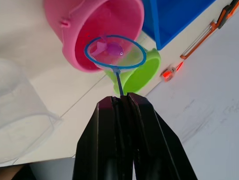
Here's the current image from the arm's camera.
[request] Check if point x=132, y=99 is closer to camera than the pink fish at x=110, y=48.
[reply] Yes.
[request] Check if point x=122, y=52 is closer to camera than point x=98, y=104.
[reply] No.
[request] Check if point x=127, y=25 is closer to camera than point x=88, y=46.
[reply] No.
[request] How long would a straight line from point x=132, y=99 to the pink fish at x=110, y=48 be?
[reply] Roughly 5.0 inches.
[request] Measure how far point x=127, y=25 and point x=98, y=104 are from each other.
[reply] Roughly 6.9 inches.
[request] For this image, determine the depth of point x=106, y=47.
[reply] Roughly 7.7 inches.
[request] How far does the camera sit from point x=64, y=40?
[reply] Roughly 7.0 inches.
